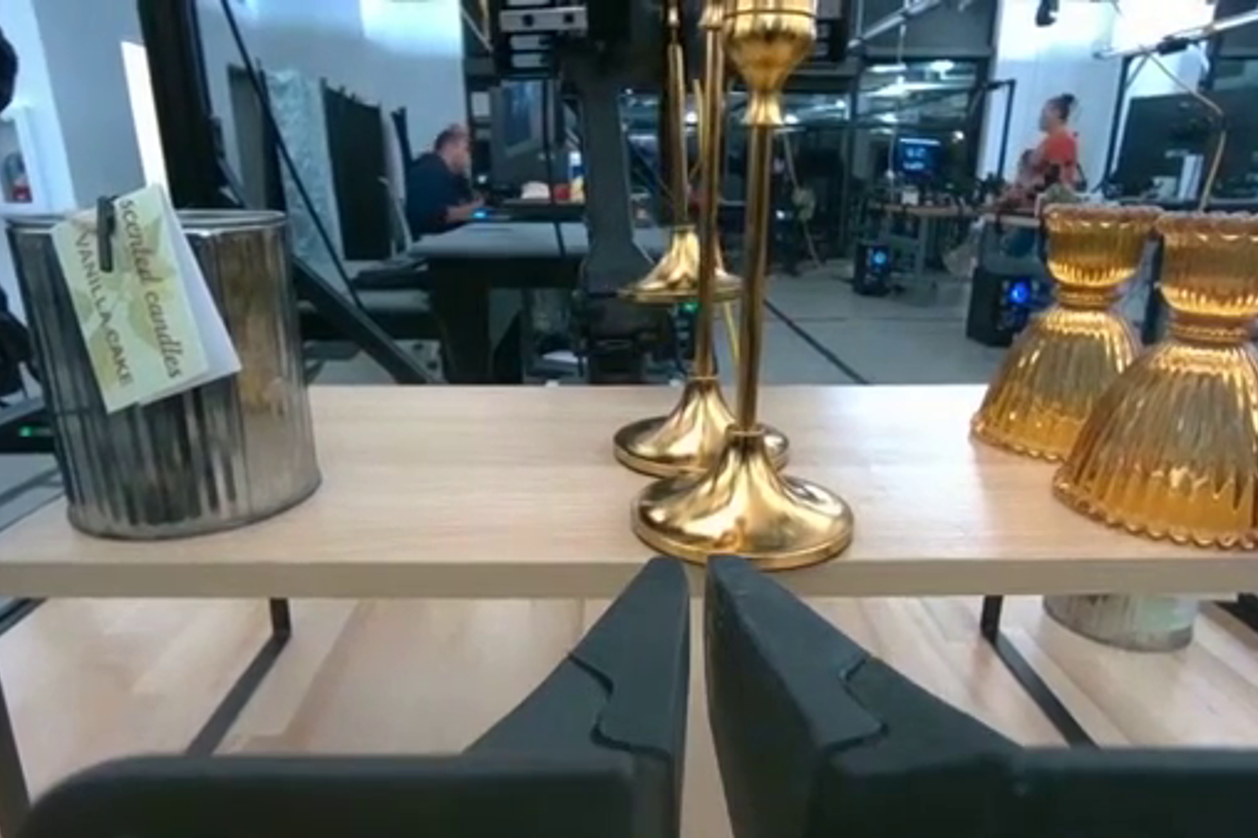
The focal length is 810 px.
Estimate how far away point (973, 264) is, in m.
4.978
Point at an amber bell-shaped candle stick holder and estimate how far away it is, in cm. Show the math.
Pixel: (1182, 469)
Endpoints: (1182, 542), (1193, 215)
Size in pixels = √((1193 − 1182)² + (542 − 215)²) = 327 px
Actual size ≈ 9.5 cm
Depth = focal length × actual size ÷ size in pixels = 810 × 9.5 ÷ 327 = 23.5 cm
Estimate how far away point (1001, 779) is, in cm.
3.9
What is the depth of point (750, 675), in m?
0.082
